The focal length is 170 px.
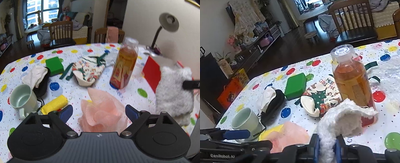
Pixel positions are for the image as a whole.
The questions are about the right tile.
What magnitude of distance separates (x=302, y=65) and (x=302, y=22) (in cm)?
285.2

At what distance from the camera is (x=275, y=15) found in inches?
181.43

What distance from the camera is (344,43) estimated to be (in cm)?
155.4

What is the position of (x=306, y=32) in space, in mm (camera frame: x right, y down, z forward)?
(116, -1041, 3540)

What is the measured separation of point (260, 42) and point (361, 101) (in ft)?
12.399

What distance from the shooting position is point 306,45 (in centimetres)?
328.3

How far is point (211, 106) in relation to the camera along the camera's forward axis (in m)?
2.315

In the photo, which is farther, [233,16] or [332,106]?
[233,16]

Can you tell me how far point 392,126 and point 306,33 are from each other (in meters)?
3.378

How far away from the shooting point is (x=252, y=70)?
336.3 centimetres

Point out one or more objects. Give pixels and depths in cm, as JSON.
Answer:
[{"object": "white fluffy cloth", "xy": [342, 122], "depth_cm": 14.0}, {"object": "bottle", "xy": [352, 83], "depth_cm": 29.3}]

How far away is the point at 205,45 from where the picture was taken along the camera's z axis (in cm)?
265.7

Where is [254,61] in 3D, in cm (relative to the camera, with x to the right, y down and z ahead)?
(-92.7, -40.5, 335.3)

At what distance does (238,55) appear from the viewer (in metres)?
3.188

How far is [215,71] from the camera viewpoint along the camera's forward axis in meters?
2.402

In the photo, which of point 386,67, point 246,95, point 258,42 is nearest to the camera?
point 386,67

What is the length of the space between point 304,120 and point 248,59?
2.964 m

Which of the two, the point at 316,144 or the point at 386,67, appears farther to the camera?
the point at 386,67
